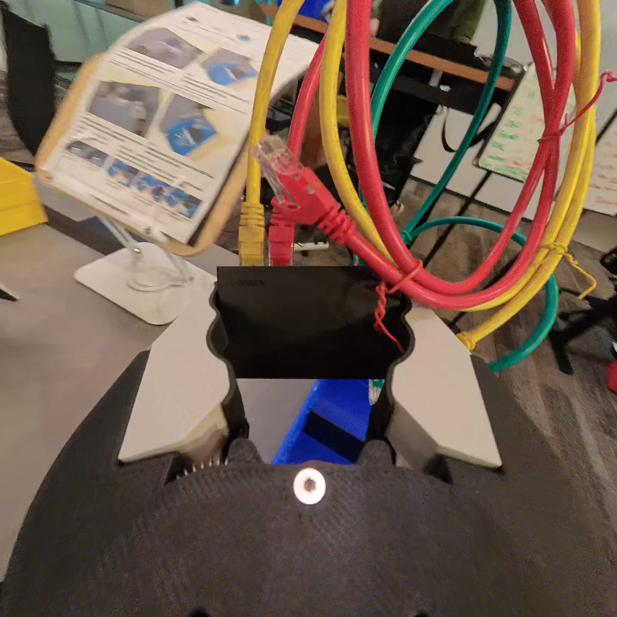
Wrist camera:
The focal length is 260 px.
Quick one: depth of the black switch at (300, 334)?
[A] 11.8 centimetres
[B] 29.8 centimetres
[C] 18.8 centimetres
[A] 11.8 centimetres

Quick one: depth of the spot at (536, 239)?
[A] 4.8 centimetres
[B] 7.5 centimetres
[C] 11.9 centimetres
[C] 11.9 centimetres

Quick one: depth of the spot at (136, 395)?
[A] 39.1 centimetres
[B] 7.1 centimetres
[C] 12.5 centimetres
[D] 22.1 centimetres
[B] 7.1 centimetres

Quick one: depth of the printed sheet at (140, 127)?
[A] 39.1 centimetres
[B] 56.4 centimetres
[A] 39.1 centimetres

